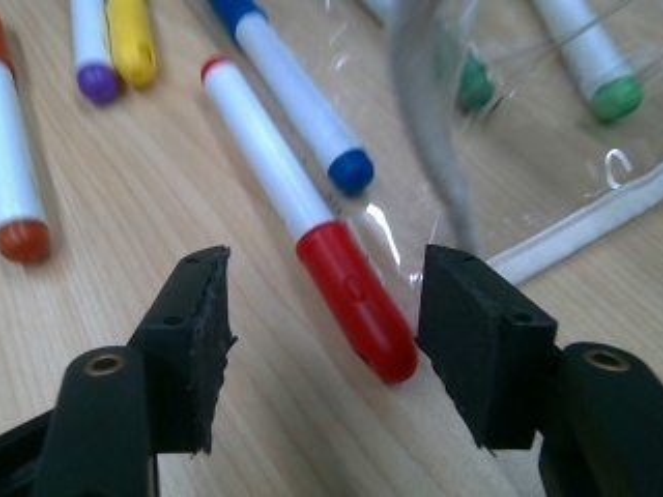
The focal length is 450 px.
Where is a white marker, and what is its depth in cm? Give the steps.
Position in the image: (96, 77)
Opposite edges: (76, 54), (108, 49)
Size in the image = √((108 - 76)² + (54 - 49)²) = 32 px
Actual size ≈ 1.3 cm
Distance from the camera = focal length · actual size / size in the image = 450 · 1.3 / 32 = 18.3 cm
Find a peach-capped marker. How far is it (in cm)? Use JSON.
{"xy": [17, 220], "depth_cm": 13.5}
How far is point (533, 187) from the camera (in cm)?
15.5
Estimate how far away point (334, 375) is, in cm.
12.5
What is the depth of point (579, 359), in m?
0.066
